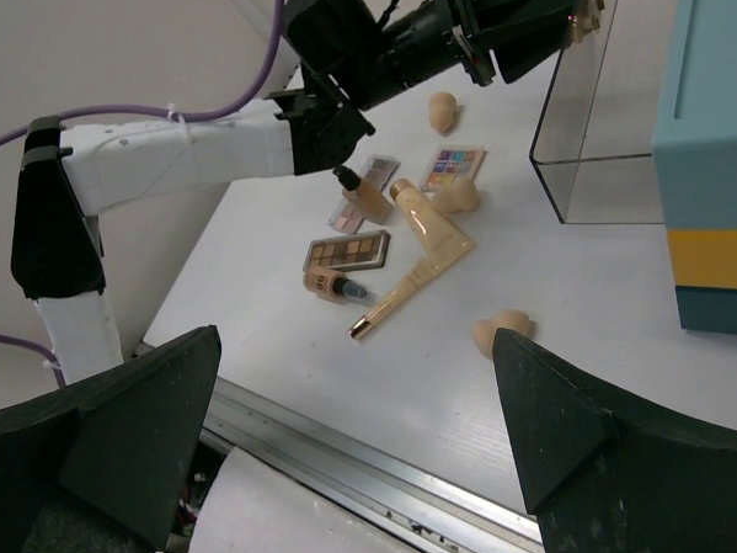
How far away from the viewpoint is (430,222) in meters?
0.58

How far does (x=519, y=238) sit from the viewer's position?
0.53m

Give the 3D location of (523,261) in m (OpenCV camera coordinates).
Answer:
(0.164, -0.016, 0.511)

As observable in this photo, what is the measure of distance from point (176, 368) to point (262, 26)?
3.546 ft

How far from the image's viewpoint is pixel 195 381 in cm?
13.0

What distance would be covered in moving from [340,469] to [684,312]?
360mm

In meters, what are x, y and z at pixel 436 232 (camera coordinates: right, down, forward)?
(0.081, -0.053, 0.576)

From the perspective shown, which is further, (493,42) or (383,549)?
(383,549)

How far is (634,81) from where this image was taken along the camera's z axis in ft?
1.78

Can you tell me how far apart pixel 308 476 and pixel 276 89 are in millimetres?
841

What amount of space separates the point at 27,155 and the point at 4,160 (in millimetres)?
465

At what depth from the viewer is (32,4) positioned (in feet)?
2.36

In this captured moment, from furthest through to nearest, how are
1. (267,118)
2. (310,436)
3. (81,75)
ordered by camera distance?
(81,75), (310,436), (267,118)

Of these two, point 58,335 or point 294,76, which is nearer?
point 58,335

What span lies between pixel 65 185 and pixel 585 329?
17.66 inches

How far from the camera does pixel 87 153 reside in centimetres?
35.9

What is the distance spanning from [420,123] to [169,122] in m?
0.41

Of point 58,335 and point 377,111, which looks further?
point 377,111

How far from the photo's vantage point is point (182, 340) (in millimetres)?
128

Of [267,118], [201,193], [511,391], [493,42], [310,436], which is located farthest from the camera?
[201,193]

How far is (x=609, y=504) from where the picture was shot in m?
0.08

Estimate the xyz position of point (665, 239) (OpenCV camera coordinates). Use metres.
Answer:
(0.275, -0.034, 0.442)

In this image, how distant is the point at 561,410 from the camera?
0.10 meters
